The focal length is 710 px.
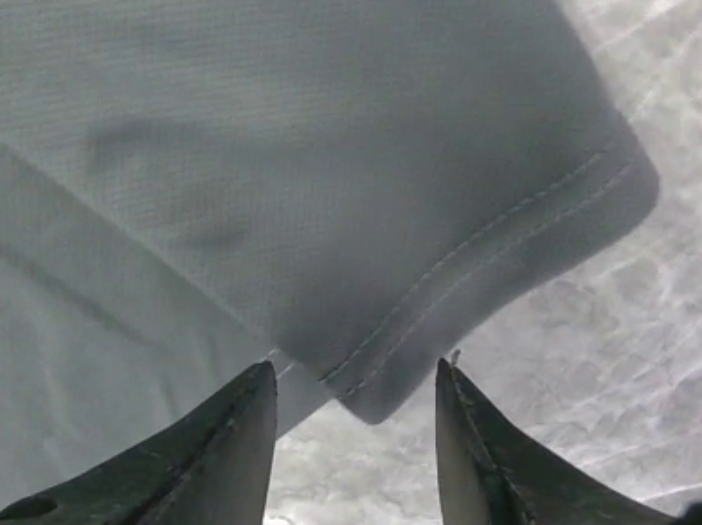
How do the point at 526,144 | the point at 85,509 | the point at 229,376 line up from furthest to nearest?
the point at 229,376 > the point at 526,144 > the point at 85,509

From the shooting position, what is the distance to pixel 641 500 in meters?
0.221

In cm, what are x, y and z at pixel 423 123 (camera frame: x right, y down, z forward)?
(1.5, -2.9, 14.8)

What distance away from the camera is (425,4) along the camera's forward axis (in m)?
0.135

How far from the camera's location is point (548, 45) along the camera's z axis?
14.1cm

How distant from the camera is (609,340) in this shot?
185 mm

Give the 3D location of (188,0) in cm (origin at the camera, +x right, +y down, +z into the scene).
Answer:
(-2.9, -4.7, 13.0)

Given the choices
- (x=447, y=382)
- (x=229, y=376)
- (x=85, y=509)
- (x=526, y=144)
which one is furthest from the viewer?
(x=229, y=376)

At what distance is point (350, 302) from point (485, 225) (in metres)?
0.036

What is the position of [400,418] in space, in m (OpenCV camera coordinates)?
(0.013, 0.042, 0.189)

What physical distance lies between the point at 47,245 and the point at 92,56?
0.041m

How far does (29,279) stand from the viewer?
15.3cm

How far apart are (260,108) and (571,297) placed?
90 mm

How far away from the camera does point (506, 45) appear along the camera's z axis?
0.140 meters

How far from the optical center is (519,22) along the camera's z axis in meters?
0.138

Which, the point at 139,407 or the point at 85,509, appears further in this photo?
the point at 139,407

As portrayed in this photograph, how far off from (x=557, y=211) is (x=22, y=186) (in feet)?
0.369

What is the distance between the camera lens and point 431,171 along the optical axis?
153 mm

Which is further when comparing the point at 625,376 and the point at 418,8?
the point at 625,376

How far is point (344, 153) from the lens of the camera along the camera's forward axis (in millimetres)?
149

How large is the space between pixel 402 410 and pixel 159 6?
11.4 cm

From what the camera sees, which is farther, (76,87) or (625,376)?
(625,376)

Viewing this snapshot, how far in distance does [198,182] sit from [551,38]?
0.076 metres
